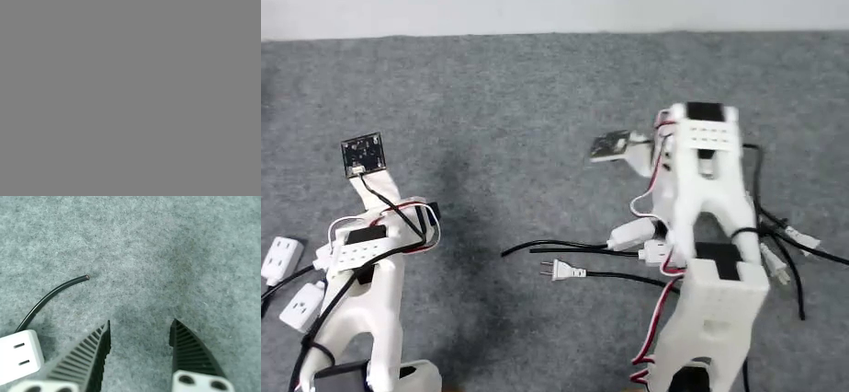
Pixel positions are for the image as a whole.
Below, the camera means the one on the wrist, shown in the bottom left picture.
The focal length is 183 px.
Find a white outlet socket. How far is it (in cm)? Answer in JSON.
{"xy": [18, 357], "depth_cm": 11.3}
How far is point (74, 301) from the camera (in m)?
0.140
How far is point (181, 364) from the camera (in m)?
0.085
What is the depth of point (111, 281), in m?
0.144
